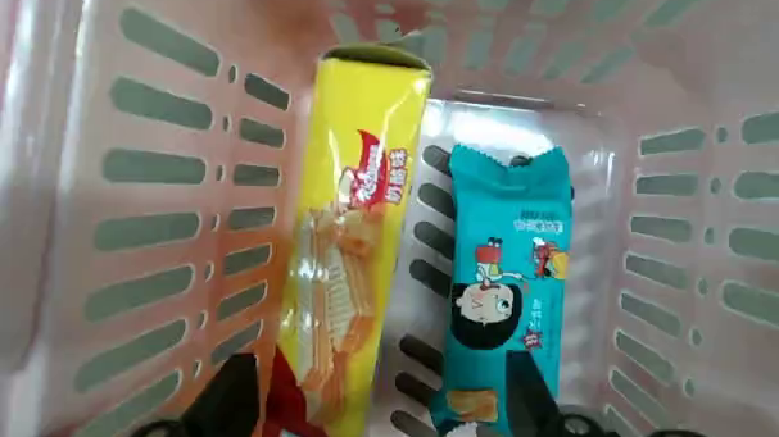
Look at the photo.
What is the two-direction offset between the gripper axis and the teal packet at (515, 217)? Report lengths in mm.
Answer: right by 50 mm; up by 37 mm
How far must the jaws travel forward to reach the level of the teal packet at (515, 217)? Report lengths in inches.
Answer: 2.0 in
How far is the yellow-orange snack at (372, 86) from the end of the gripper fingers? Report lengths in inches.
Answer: 3.3 in
